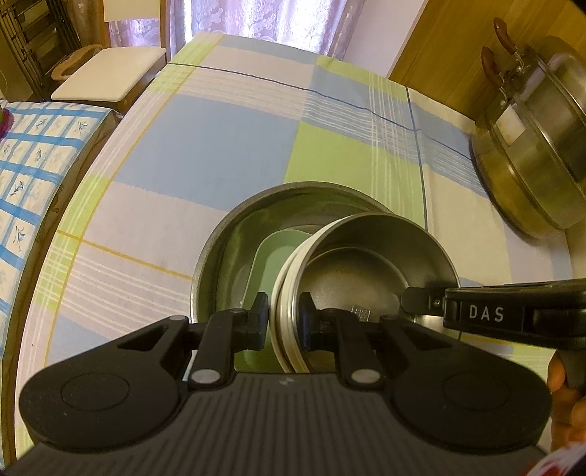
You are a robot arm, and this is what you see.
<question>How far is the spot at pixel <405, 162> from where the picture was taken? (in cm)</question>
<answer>It's 33.6 cm away.</answer>
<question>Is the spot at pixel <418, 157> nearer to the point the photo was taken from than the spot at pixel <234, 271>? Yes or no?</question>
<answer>No.</answer>
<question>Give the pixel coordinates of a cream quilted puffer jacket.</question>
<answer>I can't find the cream quilted puffer jacket in this picture.</answer>
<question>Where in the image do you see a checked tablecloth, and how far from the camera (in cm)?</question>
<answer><227, 147>, 29.0 cm</answer>
